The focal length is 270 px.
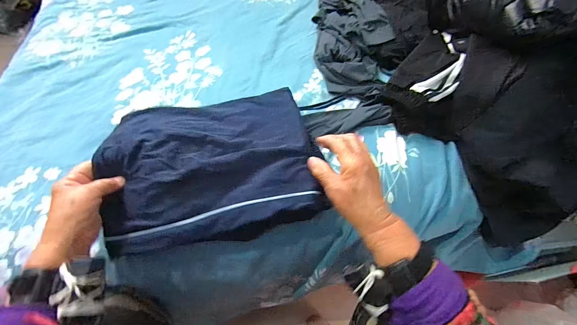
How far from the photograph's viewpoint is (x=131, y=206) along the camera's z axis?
395 millimetres

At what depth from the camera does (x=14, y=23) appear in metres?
1.668

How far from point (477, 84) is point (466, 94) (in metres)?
0.021

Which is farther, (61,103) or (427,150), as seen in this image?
(61,103)

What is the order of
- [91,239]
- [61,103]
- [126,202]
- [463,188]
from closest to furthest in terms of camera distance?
[91,239]
[126,202]
[463,188]
[61,103]

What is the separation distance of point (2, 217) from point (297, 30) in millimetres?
721

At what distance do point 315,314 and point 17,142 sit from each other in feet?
2.604

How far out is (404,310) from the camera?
0.301 m

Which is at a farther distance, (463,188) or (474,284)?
(474,284)

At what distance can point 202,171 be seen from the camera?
0.415 metres

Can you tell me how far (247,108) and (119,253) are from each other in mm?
310

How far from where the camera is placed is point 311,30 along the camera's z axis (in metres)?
0.724

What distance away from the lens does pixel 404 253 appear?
0.305 meters

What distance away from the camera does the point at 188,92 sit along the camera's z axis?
2.019ft

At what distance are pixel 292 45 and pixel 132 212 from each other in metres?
0.531

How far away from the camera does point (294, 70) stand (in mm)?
643

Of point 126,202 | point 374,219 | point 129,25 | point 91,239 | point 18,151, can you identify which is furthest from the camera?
point 129,25

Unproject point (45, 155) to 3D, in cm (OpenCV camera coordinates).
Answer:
(-46.7, -1.4, 52.6)

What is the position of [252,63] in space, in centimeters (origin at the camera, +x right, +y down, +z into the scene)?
(-8.8, -24.0, 66.7)

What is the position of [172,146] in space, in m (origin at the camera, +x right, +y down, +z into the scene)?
(-0.182, -0.025, 0.428)

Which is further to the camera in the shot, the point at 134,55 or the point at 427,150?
the point at 134,55

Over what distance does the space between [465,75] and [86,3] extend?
1.073m

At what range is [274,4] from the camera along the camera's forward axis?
80.7 centimetres
